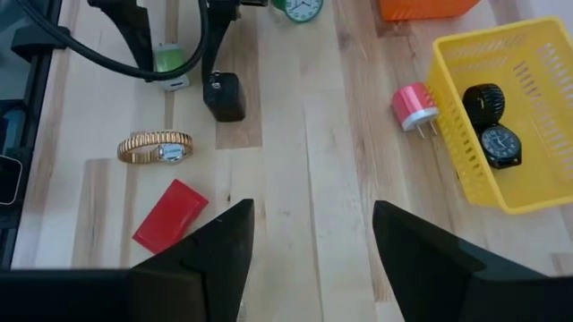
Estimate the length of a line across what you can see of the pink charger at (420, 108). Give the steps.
Actual size ≈ 3.3 cm
Opposite edges: (398, 119), (433, 103)
Size in the image = √((433 - 398)² + (119 - 103)²) = 38 px
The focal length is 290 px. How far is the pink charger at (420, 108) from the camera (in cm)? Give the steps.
Depth = focal length · actual size / size in the image = 290 · 3.3 / 38 = 25.2 cm
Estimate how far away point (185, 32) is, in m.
0.328
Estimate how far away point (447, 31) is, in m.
0.317
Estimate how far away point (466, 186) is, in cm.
25.5
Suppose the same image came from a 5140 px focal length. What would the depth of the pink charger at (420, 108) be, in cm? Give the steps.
Depth = focal length · actual size / size in the image = 5140 · 3.3 / 38 = 446.4 cm
